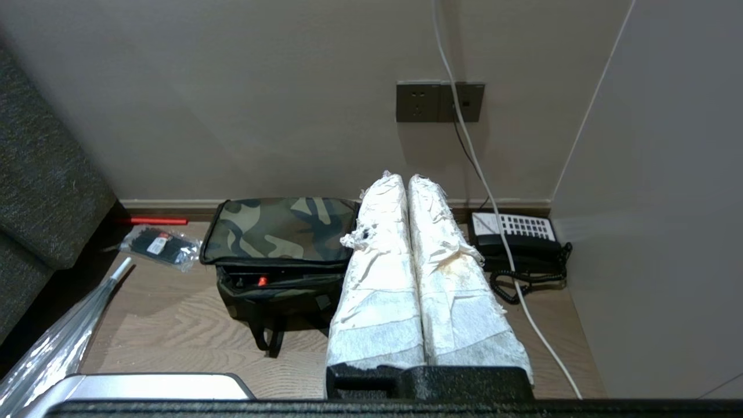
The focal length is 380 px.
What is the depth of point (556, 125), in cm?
81.4
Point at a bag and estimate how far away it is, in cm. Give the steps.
Position in the image: (277, 254)
Edge pixels: (262, 349), (284, 198)
Span in pixels = √((284 − 262)² + (349 − 198)²) = 153 px
Real span ≈ 33.0 cm
Distance = focal length × real span / span in pixels = 380 × 33.0 / 153 = 82.0 cm
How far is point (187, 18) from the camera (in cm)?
67.8
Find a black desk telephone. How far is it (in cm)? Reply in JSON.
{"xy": [540, 254], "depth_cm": 88.2}
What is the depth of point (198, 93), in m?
0.79
